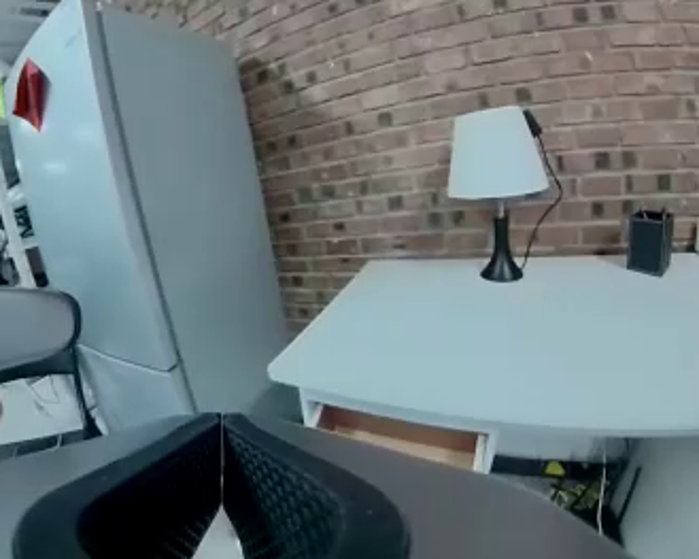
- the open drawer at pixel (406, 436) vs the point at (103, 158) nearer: The point at (103, 158)
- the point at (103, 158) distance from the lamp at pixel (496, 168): 29.4 inches
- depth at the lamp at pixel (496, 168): 24.3 inches
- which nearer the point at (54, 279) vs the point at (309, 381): The point at (309, 381)
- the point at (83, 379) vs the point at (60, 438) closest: The point at (60, 438)
